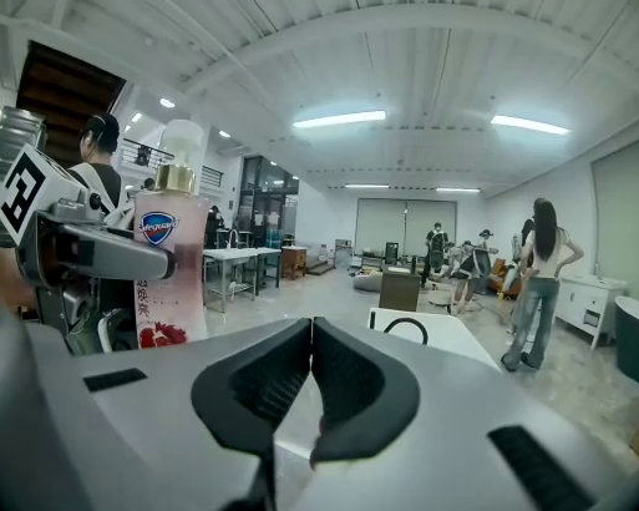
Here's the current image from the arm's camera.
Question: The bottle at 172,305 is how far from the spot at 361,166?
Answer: 469 cm

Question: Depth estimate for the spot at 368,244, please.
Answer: 538 cm

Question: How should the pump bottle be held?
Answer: Upright, gripped around its body.

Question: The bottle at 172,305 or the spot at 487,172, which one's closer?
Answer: The bottle at 172,305

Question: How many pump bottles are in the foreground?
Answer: Just one.

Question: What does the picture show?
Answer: A wide-angle view over a dark gripper shows a robot arm by a pink pump bottle, with several people and tables in a large white room.

